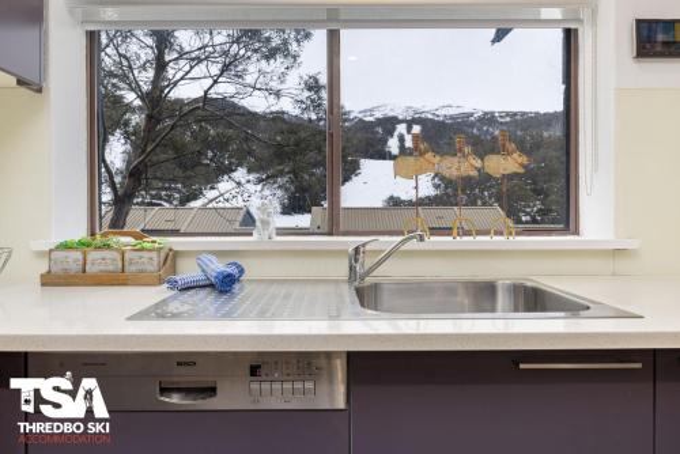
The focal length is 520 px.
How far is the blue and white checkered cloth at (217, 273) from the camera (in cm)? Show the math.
Edge pixels: (196, 258), (243, 273)
Real size ≈ 14.4 cm
Size in the image = √((243 - 196)² + (273 - 258)²) = 49 px
Depth = focal length · real size / size in the image = 520 · 14.4 / 49 = 152.8 cm
